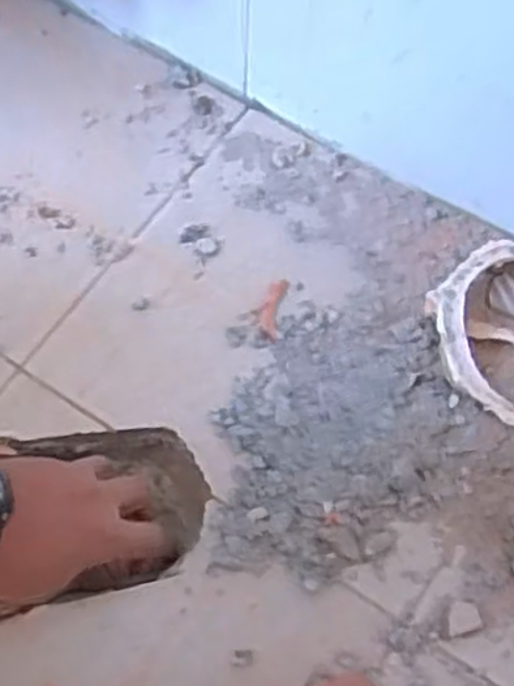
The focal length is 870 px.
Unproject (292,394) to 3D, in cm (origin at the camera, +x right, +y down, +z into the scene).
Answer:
(2.4, 3.5, 58.3)

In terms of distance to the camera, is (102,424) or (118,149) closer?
(102,424)

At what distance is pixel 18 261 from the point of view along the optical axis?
63.1 centimetres

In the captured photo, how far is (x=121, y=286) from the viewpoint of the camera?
62.4cm

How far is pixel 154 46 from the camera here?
71.3cm

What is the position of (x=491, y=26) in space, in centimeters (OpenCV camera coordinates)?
(13.7, -18.3, 53.1)

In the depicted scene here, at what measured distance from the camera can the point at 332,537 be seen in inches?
21.10

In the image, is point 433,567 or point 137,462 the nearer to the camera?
point 433,567

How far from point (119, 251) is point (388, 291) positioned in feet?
0.636

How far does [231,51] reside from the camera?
68.6 cm

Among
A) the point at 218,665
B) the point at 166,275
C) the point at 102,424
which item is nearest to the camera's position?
the point at 218,665

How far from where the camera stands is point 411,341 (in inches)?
23.81

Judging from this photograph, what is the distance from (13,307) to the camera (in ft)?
2.007

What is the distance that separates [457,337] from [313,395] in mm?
104

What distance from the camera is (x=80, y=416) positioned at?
57.4cm

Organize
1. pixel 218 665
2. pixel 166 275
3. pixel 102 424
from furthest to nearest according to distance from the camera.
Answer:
pixel 166 275 → pixel 102 424 → pixel 218 665

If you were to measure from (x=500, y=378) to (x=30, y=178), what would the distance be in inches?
14.50

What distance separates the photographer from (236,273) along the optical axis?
2.064 ft

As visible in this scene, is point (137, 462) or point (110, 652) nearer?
point (110, 652)

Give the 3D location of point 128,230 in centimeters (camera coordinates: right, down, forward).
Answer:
(-9.3, -8.0, 64.2)

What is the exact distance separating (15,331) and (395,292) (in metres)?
0.267

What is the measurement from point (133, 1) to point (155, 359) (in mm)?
295

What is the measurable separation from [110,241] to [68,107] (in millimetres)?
124
